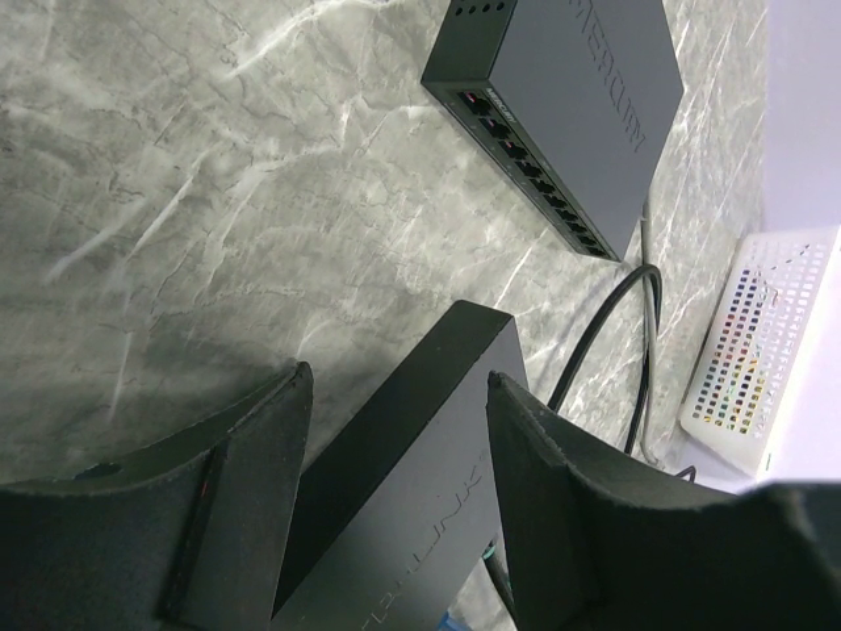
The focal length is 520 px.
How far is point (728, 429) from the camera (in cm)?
61.5
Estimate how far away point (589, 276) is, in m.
0.307
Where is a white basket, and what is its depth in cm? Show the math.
Position in the image: (733, 395)
Opposite edges: (719, 454), (790, 233)
Apparent span = √((790 − 719)² + (454 − 233)²) = 232 px
Actual span ≈ 29.3 cm
Depth = focal length × actual span / apparent span = 520 × 29.3 / 232 = 65.7 cm
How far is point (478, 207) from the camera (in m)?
0.200
